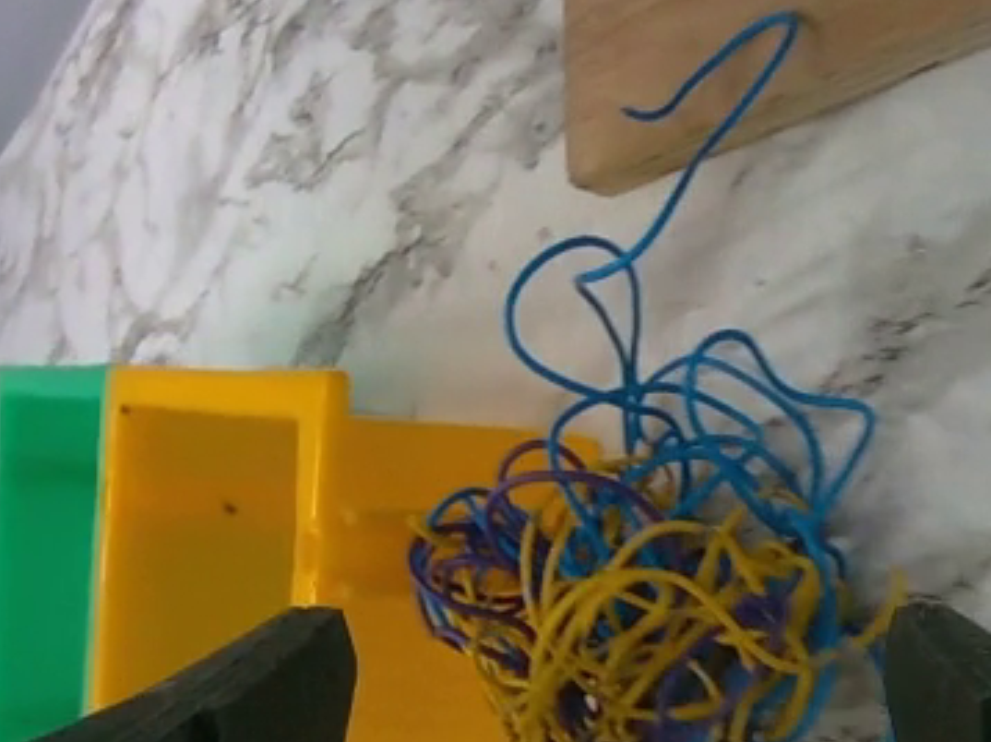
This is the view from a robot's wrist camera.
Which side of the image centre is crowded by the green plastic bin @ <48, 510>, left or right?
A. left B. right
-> A
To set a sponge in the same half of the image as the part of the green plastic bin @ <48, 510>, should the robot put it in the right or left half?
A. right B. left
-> B
